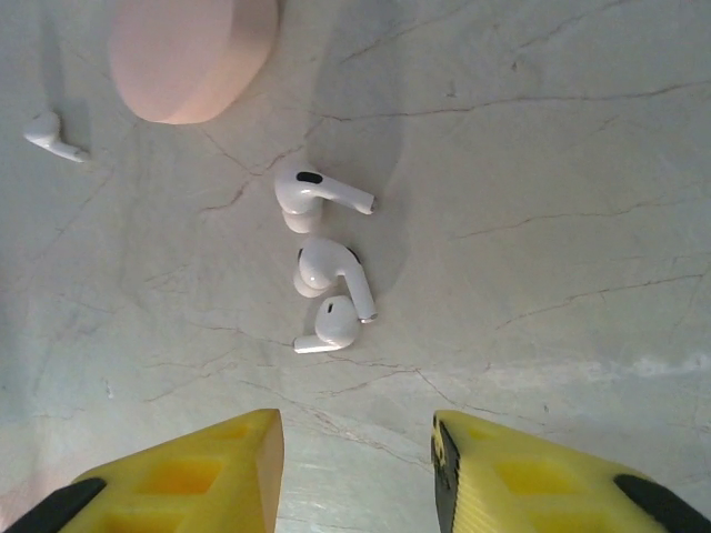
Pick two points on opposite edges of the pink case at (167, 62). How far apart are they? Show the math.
Real span: about 5.1 cm
Opposite edges: (110, 62), (264, 62)
Apparent span = 264 - 110 = 154 px
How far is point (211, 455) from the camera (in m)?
0.07
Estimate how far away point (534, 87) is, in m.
0.11
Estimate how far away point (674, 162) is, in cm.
9.8
